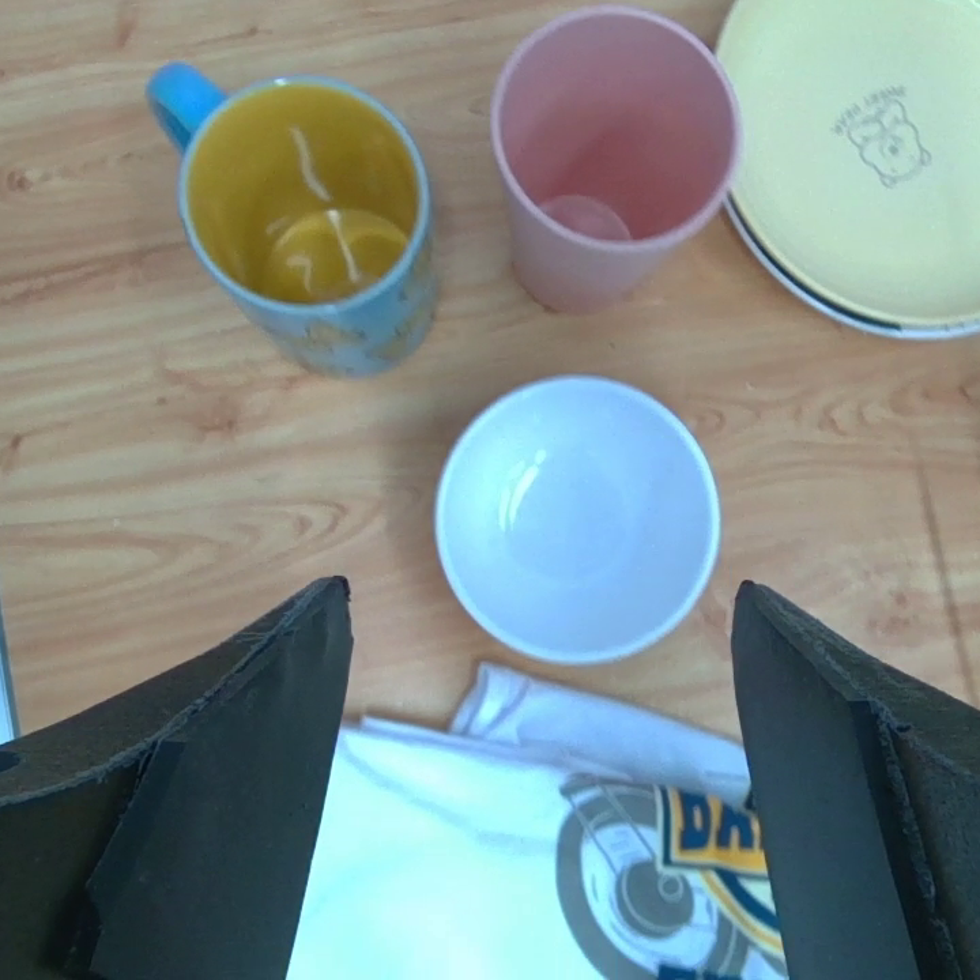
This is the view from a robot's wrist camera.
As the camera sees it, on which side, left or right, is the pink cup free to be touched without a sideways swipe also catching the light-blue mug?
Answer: right
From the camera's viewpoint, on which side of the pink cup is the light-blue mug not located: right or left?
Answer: right
